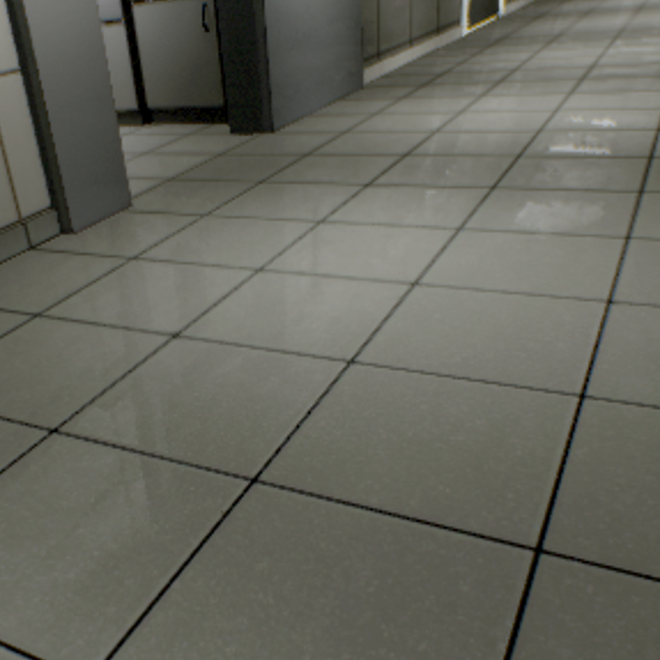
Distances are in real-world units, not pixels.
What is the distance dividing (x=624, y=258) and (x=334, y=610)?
5.19 ft

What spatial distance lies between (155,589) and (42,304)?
1.36 meters

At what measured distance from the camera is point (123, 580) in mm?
1123

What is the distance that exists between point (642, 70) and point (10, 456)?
4942 millimetres

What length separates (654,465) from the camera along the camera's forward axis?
1381mm

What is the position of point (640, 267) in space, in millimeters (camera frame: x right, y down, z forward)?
(832, -155, 2214)

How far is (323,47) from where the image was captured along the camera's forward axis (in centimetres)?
482

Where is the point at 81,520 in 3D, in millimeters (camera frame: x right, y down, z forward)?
(-454, 350, 1259)

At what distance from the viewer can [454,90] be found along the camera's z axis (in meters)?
5.14

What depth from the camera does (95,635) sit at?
1019mm

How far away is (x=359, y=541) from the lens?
1.21 metres

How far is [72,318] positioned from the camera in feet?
6.88

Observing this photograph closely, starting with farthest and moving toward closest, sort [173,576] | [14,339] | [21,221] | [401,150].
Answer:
[401,150], [21,221], [14,339], [173,576]

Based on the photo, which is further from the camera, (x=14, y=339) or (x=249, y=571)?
(x=14, y=339)

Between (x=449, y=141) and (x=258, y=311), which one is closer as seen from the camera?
(x=258, y=311)

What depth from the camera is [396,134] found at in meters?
4.07

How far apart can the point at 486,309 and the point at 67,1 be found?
1.91 meters

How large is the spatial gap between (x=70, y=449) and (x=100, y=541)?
0.32m

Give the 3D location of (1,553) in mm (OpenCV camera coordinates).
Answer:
(-575, 391, 1183)

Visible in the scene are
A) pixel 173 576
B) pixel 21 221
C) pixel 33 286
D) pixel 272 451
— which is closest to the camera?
pixel 173 576

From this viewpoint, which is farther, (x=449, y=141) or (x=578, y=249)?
(x=449, y=141)

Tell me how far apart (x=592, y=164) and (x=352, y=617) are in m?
2.62

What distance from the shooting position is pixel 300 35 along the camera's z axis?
450 cm
